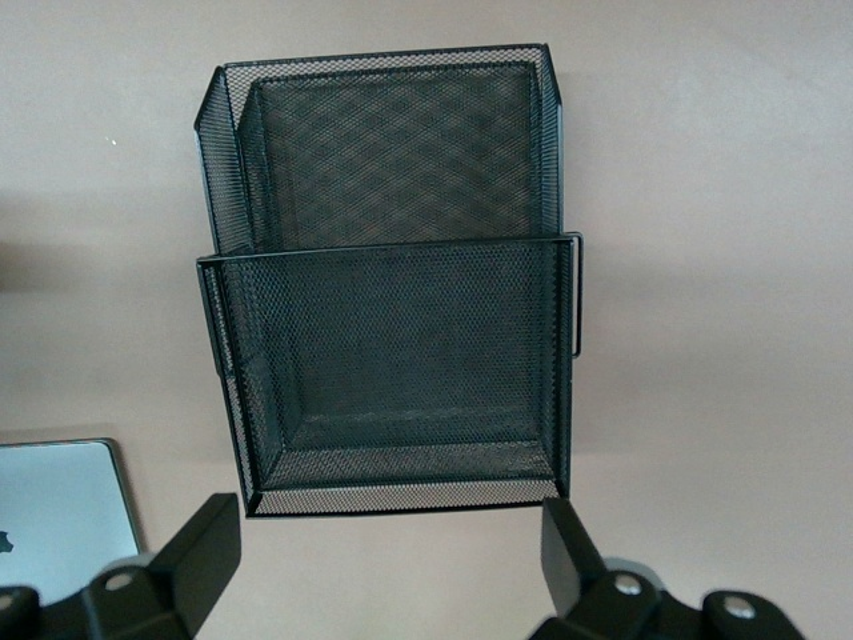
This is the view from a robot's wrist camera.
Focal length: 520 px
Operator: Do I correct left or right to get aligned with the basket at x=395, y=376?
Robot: left
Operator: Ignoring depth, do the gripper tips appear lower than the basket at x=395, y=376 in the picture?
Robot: yes
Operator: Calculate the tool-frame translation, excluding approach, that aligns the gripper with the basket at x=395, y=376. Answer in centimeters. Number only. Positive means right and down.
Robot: (-2.0, 3.5)
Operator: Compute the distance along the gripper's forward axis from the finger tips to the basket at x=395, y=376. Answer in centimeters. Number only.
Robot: 35.0
